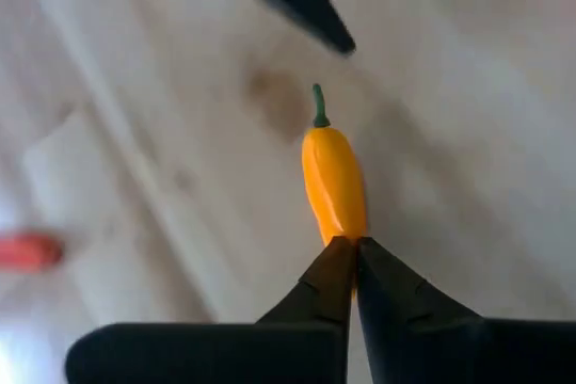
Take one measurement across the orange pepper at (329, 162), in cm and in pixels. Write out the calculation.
Actual size ~ 1.6 cm
Edge pixels: (303, 169), (354, 156)
Size in pixels = sqrt((354 - 303)**2 + (169 - 156)**2) = 53 px
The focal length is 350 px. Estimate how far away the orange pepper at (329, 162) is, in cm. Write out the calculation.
Depth = focal length * actual size / size in pixels = 350 * 1.6 / 53 = 10.6 cm
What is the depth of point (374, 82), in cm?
12.1
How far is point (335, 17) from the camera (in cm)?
8.2
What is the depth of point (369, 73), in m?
0.122
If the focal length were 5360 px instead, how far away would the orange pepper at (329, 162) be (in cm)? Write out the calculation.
Depth = focal length * actual size / size in pixels = 5360 * 1.6 / 53 = 161.8 cm
